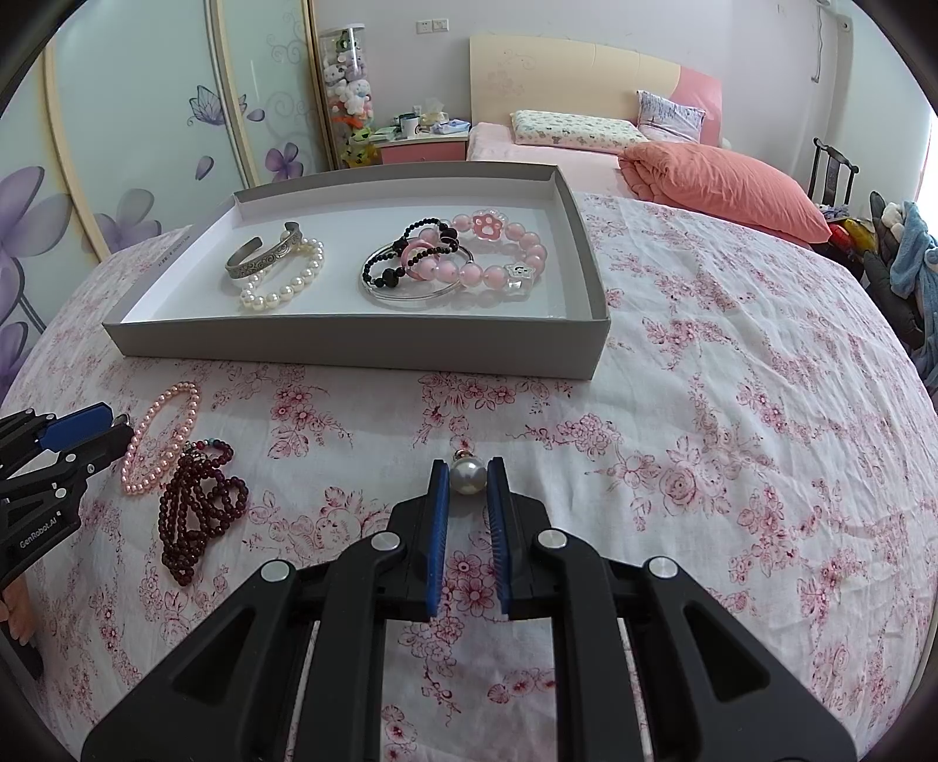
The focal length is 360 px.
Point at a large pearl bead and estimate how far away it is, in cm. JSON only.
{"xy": [467, 472], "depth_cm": 12.0}
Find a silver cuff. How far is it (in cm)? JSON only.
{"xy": [239, 268], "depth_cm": 21.0}
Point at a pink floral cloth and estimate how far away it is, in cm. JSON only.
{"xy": [750, 432], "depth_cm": 13.2}
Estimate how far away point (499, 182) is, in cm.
27.1
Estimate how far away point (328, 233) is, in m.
0.256
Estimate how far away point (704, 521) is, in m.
0.110
